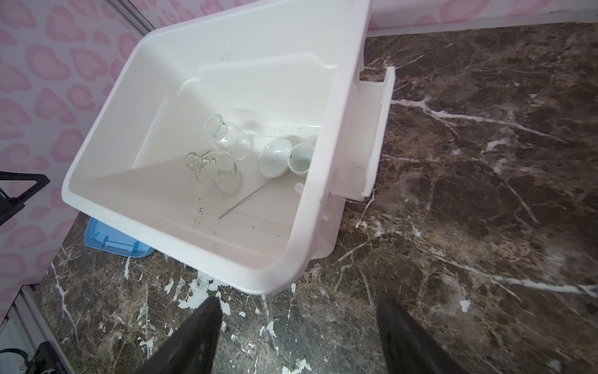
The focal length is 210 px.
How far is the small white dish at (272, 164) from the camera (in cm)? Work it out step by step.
True size ≈ 6.2 cm
Edges: (270, 178), (278, 139)
Size in the image = √((278 - 270)² + (178 - 139)²) = 40 px
Distance from the camera = focal length × true size / size in the image = 210 × 6.2 / 40 = 32.5 cm
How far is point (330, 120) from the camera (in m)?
0.134
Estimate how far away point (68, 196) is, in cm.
23.5
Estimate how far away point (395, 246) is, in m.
0.251
